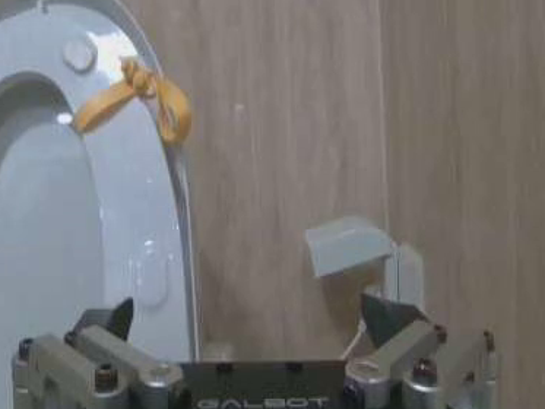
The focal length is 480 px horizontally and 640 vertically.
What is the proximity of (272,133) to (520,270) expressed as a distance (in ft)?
1.40

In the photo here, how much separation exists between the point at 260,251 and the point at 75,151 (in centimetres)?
37.7

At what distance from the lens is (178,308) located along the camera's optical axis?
42.7cm

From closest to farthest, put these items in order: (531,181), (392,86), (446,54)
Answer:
(531,181)
(446,54)
(392,86)

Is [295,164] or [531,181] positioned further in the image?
[295,164]

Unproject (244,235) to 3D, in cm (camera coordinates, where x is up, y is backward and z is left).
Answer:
(-3.8, -79.9, 4.9)

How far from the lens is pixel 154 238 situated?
439 mm

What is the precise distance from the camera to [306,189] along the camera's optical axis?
2.632ft

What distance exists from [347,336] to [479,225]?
345mm

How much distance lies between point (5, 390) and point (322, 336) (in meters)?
0.49

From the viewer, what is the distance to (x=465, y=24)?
52.7 centimetres

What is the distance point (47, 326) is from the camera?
1.612 ft

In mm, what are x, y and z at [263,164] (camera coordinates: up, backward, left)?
(52, -794, 17)

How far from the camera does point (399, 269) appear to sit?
2.217ft

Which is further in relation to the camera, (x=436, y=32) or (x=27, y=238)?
(x=436, y=32)

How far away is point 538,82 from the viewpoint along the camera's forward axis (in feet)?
1.37

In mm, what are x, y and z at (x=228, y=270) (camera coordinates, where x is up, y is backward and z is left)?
(-82, -801, 76)

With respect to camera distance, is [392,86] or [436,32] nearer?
[436,32]

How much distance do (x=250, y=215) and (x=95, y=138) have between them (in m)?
0.37

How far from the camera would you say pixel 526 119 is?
0.43 metres

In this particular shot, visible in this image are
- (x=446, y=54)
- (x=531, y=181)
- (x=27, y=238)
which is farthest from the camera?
(x=446, y=54)

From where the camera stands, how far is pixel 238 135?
2.581ft

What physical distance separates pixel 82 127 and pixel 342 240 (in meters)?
0.37
